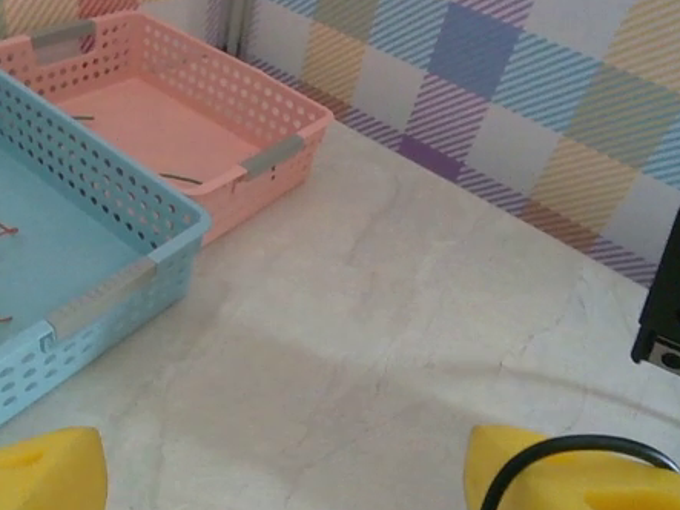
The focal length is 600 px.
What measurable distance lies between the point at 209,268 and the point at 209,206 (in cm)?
5.8

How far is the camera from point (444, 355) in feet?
1.643

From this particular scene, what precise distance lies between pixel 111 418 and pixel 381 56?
0.558m

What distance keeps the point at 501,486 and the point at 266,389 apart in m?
0.364

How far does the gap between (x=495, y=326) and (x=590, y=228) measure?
25.2cm

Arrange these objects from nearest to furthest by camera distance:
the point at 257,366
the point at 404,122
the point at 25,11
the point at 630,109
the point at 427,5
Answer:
the point at 257,366 < the point at 25,11 < the point at 630,109 < the point at 427,5 < the point at 404,122

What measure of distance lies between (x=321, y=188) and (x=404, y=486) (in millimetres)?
324

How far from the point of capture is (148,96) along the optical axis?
68.1cm

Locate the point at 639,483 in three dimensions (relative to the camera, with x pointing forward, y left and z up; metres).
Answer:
(0.077, -0.036, -0.027)

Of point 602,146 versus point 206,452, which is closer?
point 206,452

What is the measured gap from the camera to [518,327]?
0.548 meters

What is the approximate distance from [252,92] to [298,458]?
1.268ft

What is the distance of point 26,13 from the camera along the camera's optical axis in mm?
574

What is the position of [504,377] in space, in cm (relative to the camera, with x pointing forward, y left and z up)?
(50.0, -13.0, -9.7)

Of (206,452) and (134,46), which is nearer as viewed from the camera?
(206,452)

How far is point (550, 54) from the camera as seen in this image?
657mm

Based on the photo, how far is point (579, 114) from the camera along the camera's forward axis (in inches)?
26.35

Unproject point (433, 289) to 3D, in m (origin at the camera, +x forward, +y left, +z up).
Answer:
(0.558, -0.083, -0.031)

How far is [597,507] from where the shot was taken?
0.076 m

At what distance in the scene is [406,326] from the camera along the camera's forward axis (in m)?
0.516

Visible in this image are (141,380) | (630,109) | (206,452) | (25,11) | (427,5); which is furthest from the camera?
(427,5)

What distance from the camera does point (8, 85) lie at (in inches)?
19.50

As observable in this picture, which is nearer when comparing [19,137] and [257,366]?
[257,366]
